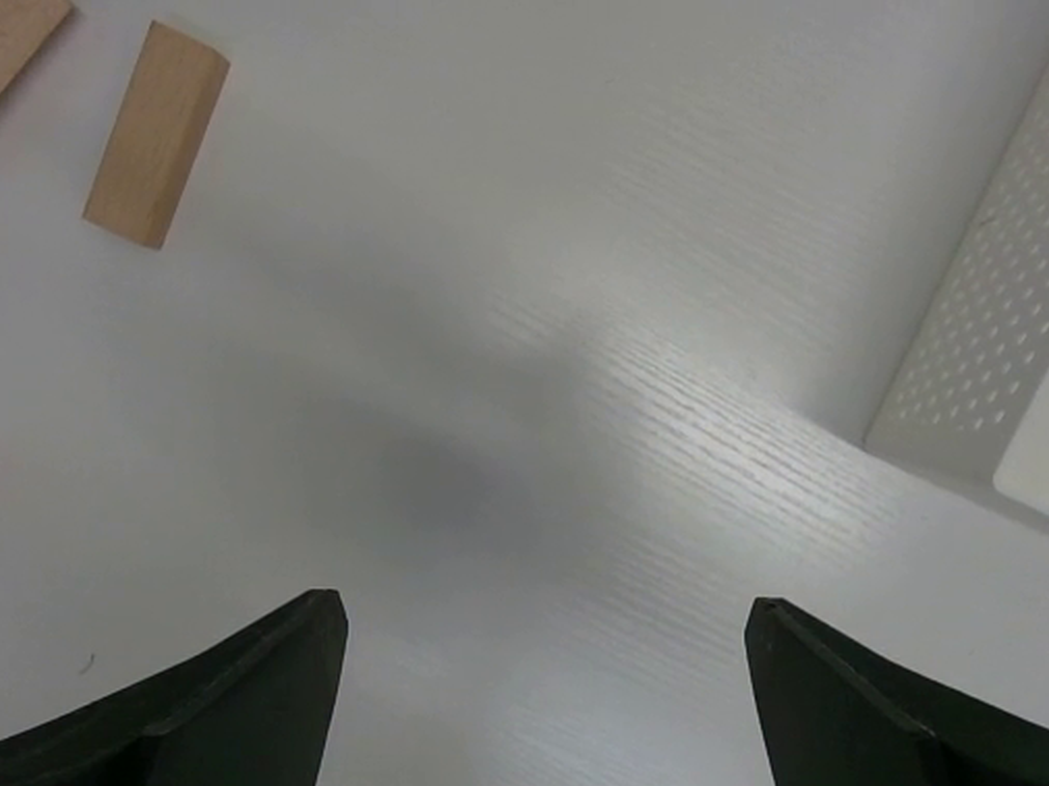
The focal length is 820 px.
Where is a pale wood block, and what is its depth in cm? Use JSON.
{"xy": [177, 79], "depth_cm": 28.6}
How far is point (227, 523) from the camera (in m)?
0.325
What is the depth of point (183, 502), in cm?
32.4
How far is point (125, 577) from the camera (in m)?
0.330
